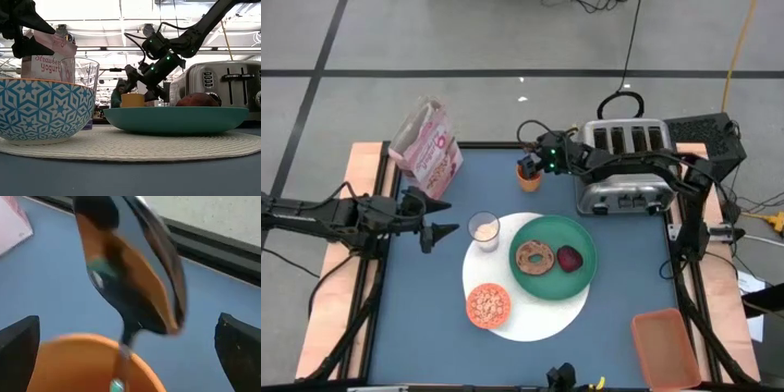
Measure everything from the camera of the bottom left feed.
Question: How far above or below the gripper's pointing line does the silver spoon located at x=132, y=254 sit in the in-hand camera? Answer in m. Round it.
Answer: Up: 0.04 meters.

